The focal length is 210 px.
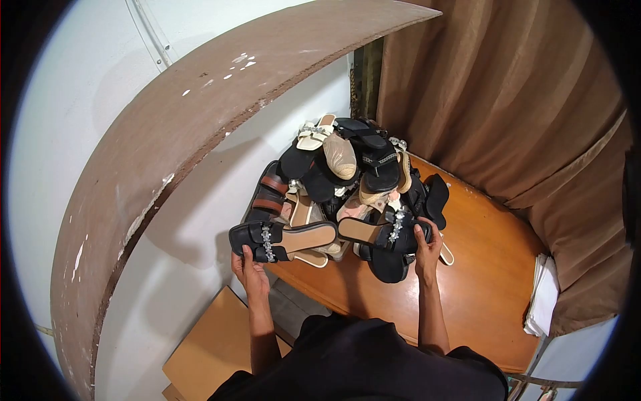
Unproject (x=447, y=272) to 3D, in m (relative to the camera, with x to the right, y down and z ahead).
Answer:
(0.479, 0.294, 0.671)

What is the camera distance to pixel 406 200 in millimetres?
715

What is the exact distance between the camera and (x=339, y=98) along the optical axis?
78.1 centimetres

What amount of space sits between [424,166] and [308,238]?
27.47 inches

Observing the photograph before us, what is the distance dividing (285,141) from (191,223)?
15.76 inches

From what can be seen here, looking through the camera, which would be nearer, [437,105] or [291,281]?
[437,105]

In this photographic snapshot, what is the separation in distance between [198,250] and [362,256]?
1.896 feet

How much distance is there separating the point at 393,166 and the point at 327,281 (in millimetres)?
467

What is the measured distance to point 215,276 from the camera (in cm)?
70.8

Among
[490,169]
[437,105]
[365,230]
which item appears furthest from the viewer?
[490,169]

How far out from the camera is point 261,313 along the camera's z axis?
39.3 centimetres

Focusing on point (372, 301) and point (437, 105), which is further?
point (372, 301)

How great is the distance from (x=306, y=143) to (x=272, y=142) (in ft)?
0.350

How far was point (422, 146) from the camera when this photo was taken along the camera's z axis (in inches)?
33.03

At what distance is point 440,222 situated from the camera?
703 millimetres

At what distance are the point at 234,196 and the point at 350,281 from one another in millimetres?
506

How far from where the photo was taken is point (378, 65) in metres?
0.630

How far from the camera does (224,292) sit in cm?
75.2

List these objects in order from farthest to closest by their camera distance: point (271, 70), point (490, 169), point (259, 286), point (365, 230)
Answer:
point (490, 169), point (365, 230), point (259, 286), point (271, 70)

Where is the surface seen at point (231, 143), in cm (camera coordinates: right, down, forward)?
(-24.5, -14.4, 48.3)

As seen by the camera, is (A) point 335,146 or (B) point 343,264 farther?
(B) point 343,264

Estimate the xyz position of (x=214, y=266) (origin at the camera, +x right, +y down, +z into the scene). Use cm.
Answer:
(-42.7, 26.3, 67.4)

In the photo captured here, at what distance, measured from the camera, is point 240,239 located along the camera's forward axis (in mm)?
421
